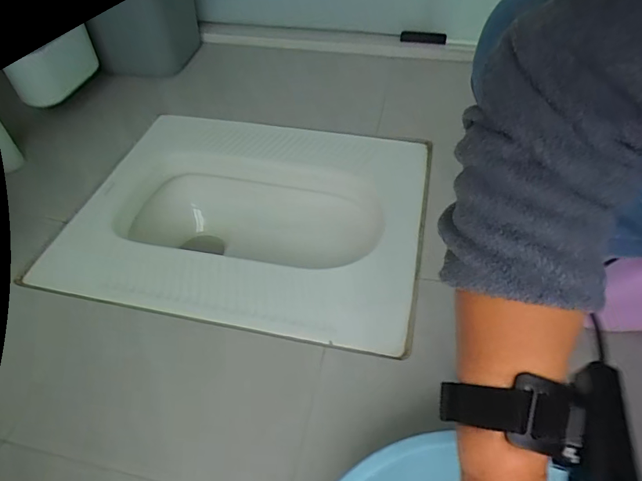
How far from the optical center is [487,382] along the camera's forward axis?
231 mm

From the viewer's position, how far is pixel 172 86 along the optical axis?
101.9 centimetres

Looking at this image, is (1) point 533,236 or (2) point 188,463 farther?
(2) point 188,463

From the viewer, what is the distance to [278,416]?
1.528ft

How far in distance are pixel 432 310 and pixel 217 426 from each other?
28.5 cm

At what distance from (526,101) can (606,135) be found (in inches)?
1.56

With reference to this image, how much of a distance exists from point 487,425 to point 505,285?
0.072 meters

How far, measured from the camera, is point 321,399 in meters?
0.473

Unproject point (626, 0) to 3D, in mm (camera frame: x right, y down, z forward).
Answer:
(119, -94, 173)

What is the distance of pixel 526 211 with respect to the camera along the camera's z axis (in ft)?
0.746

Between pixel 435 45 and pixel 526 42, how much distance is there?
0.833 meters

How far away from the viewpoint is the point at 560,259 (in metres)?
0.224

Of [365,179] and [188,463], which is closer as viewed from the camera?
[188,463]

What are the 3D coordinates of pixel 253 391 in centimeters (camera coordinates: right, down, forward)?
(-7.4, 16.7, 48.7)

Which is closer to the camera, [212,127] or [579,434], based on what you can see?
[579,434]

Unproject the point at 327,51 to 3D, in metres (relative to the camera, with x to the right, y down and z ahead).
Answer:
(0.014, -0.436, 1.018)

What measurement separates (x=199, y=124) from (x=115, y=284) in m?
0.376

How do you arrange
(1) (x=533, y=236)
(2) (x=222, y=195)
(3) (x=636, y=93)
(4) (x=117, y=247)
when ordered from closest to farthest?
(3) (x=636, y=93) < (1) (x=533, y=236) < (4) (x=117, y=247) < (2) (x=222, y=195)

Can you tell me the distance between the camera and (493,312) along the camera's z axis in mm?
233

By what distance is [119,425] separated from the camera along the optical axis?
47.2 cm

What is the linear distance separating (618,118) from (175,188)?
29.40 inches

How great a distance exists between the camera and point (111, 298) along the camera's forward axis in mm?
585

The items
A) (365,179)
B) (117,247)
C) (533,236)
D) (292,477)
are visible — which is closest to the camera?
(533,236)
